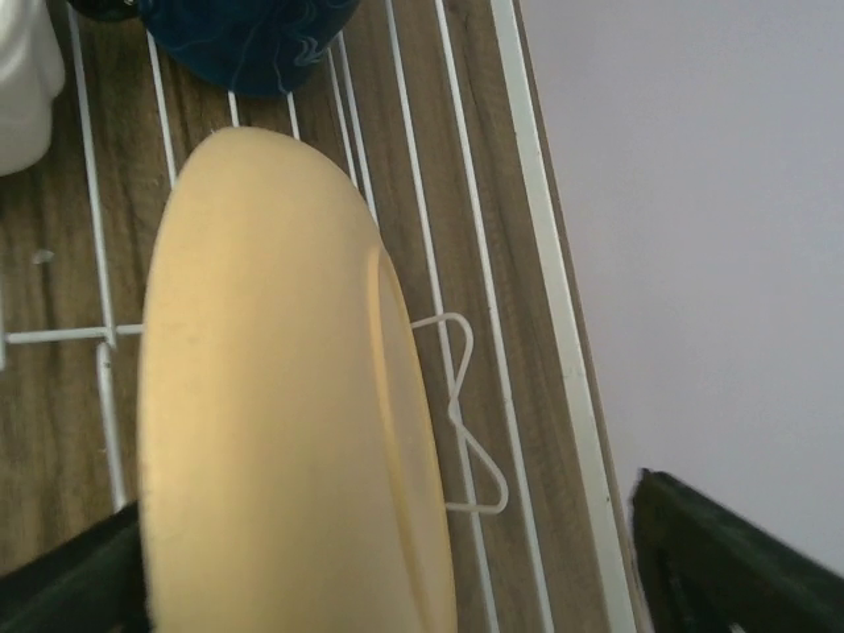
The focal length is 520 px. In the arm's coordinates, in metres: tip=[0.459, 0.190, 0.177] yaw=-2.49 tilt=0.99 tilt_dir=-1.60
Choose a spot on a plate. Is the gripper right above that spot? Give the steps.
Plate: pixel (278, 397)
Where the gripper would land: (407, 500)
Error right in the image ≈ -0.031 m
Error up in the image ≈ 0.016 m
Image right, in the arm's axes = (cos(yaw), sin(yaw)) = (cos(-2.49), sin(-2.49)) = (-0.795, -0.606)
Image up, in the arm's axes = (-sin(yaw), cos(yaw)) = (0.606, -0.795)
Move = error right * image right + error up * image up = -0.031 * (-0.795, -0.606) + 0.016 * (0.606, -0.795) = (0.034, 0.006) m
Target = tip + move = (0.459, 0.190) + (0.034, 0.006) = (0.493, 0.196) m
Distance to move = sqrt(0.034^2 + 0.006^2) = 0.035 m
Lined up (within 0.02 m)? 0.035 >= 0.02, so no
